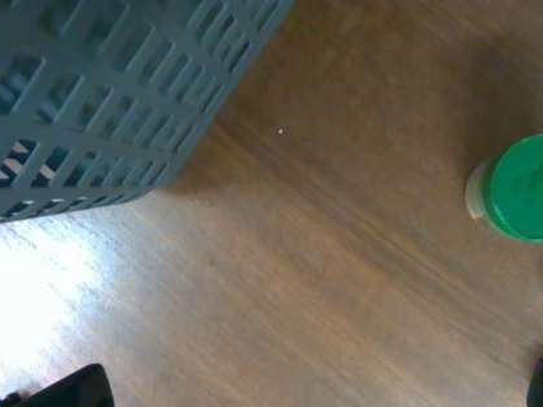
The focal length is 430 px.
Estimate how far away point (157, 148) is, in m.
0.287
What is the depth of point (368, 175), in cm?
35.1
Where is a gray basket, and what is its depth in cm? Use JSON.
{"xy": [65, 90], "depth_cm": 18.5}
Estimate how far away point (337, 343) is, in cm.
35.9
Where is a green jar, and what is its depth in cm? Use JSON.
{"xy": [535, 193], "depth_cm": 25.2}
